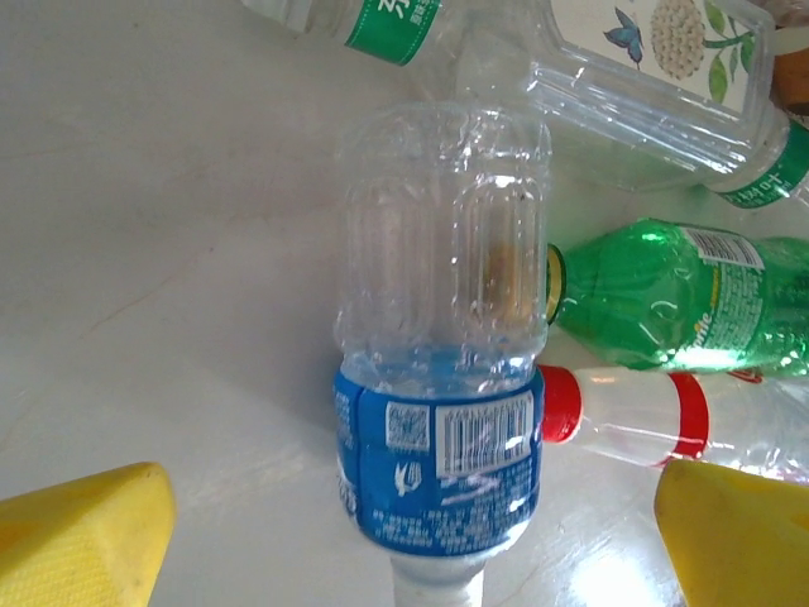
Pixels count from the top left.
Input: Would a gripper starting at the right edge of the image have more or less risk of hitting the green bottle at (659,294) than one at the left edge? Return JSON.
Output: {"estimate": "more"}
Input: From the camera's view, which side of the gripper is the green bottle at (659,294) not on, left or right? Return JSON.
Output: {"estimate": "left"}
